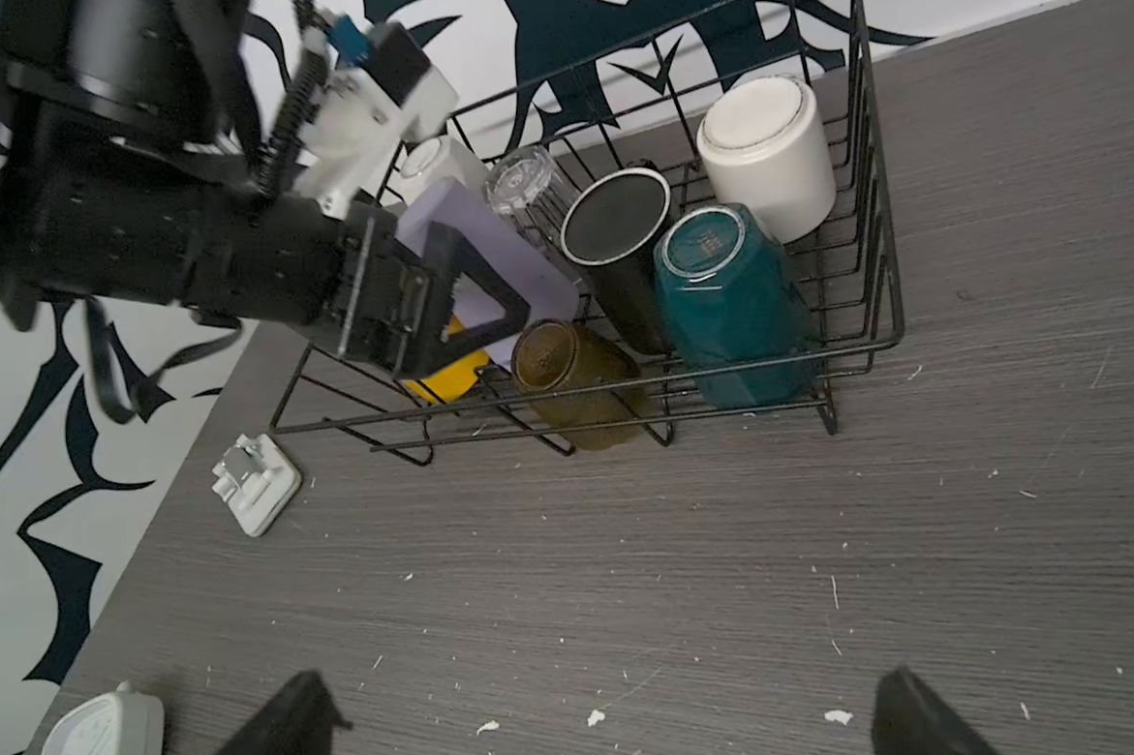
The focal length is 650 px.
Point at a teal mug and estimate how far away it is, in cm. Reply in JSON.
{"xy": [734, 311], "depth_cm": 34.4}
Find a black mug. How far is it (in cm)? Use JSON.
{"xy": [618, 218], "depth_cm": 42.5}
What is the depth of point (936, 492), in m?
0.361
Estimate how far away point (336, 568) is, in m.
0.545
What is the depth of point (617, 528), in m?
0.442
